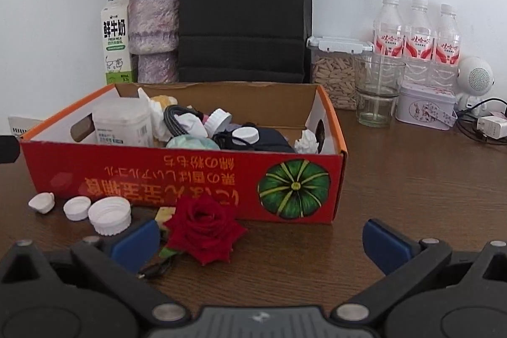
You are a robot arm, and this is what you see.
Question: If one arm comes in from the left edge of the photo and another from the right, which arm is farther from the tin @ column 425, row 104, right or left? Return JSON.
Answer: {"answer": "left"}

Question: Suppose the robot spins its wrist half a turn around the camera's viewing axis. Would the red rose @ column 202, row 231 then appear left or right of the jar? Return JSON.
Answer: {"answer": "right"}

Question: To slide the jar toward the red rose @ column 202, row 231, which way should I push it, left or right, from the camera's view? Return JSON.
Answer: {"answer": "left"}

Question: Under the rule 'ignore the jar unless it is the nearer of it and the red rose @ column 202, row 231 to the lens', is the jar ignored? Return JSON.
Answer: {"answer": "yes"}

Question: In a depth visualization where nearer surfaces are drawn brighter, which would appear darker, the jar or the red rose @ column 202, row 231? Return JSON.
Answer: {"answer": "the jar"}

